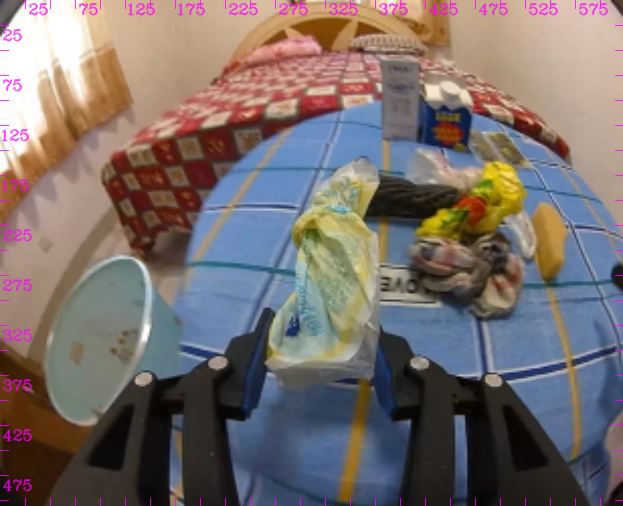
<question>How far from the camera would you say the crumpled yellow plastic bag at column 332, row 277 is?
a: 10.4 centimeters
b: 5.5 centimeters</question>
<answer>a</answer>
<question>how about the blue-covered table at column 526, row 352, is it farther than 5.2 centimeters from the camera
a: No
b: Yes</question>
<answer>b</answer>
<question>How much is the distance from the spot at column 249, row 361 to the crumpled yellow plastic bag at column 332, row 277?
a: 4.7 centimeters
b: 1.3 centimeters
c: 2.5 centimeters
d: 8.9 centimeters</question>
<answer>a</answer>
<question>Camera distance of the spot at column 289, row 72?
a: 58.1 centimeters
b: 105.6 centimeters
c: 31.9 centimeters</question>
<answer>b</answer>
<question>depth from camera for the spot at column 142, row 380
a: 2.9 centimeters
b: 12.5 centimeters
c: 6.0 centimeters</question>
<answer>c</answer>
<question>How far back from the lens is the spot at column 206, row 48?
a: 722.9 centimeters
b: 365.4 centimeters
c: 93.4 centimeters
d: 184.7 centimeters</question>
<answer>d</answer>
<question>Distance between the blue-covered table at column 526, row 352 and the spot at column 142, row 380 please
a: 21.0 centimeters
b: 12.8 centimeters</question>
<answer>a</answer>
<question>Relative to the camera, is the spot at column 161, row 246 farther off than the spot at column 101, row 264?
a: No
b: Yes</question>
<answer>b</answer>
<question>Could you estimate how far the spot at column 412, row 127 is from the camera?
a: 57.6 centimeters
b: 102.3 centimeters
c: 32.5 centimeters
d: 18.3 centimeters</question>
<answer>c</answer>
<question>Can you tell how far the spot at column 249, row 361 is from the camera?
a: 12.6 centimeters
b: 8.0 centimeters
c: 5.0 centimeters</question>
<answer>b</answer>
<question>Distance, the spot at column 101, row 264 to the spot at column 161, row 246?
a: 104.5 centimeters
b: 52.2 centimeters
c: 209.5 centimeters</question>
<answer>a</answer>
